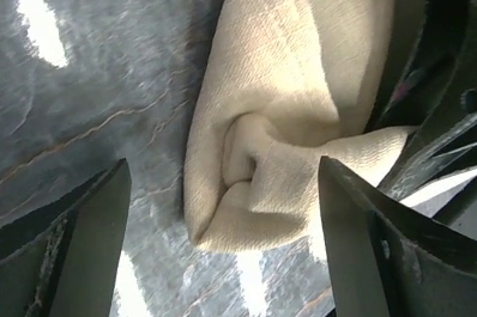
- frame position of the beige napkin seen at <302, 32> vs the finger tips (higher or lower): higher
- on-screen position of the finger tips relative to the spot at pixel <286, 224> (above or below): above
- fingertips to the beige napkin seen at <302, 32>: 0.059 m
